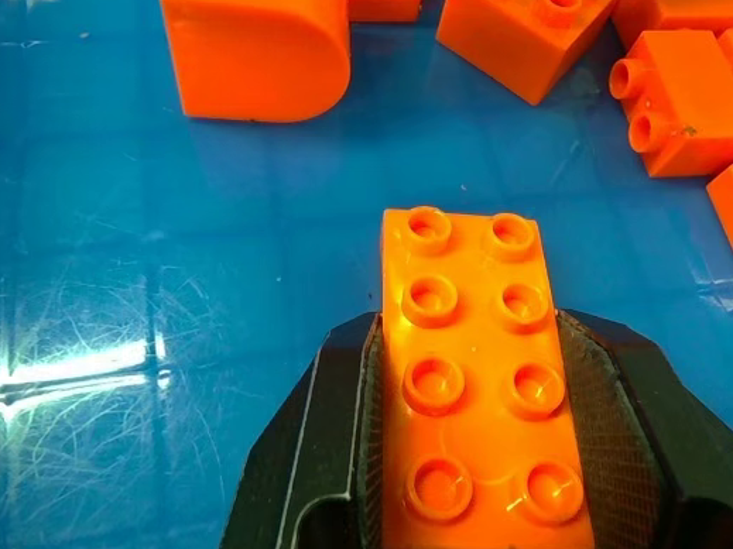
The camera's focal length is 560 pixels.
Check whether the camera can see an orange block. Yes or no?

yes

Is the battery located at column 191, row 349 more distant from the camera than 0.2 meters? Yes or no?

No battery in view, so I can't say.

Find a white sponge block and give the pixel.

This image doesn't seem to have a white sponge block in it.

